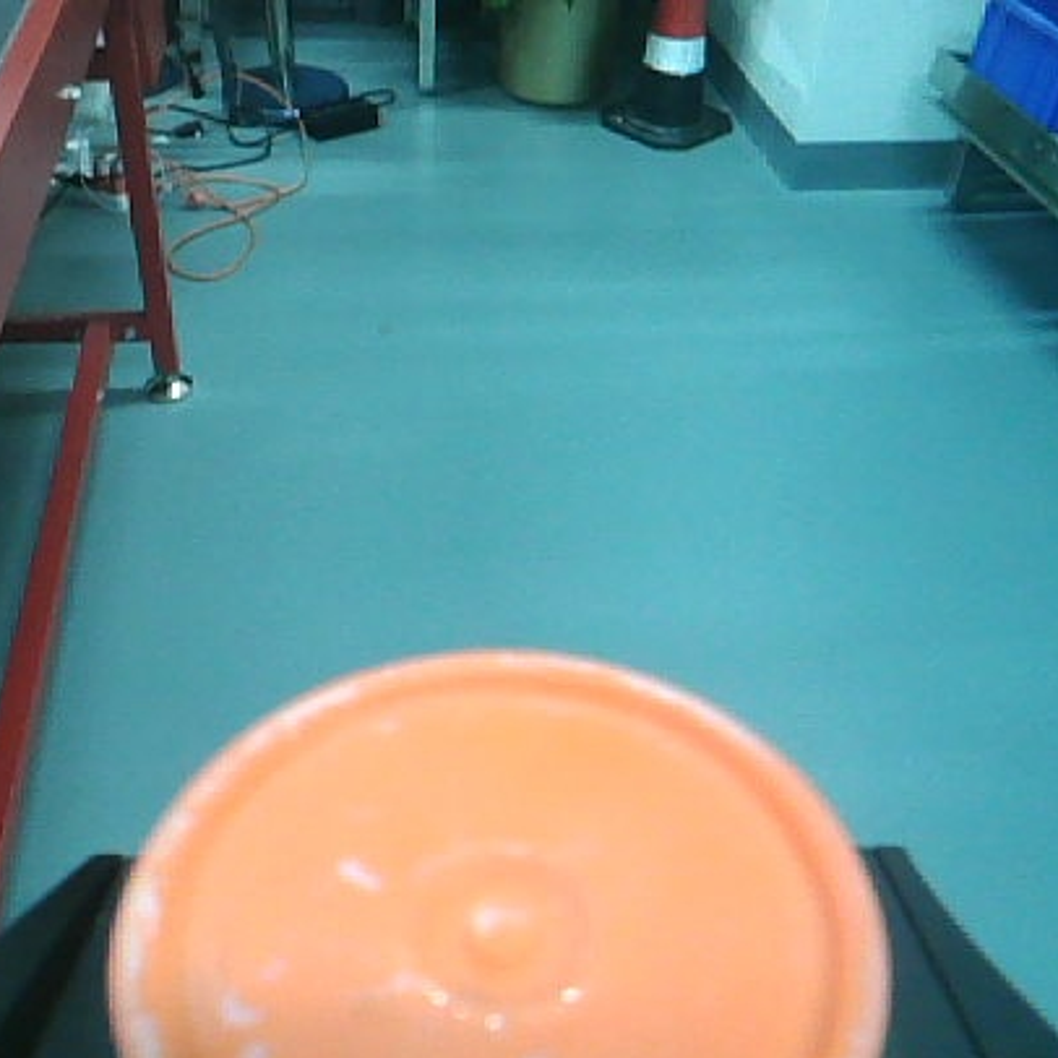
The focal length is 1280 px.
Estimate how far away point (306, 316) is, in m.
2.24
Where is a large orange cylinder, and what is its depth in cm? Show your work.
Location: (501, 936)
Edge pixels: (113, 951), (887, 951)
Span in the image = 887 - 113 = 774 px
Real span ≈ 5.2 cm
Depth = focal length × real span / span in the image = 1280 × 5.2 / 774 = 8.6 cm
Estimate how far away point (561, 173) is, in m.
2.68
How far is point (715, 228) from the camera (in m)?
2.54
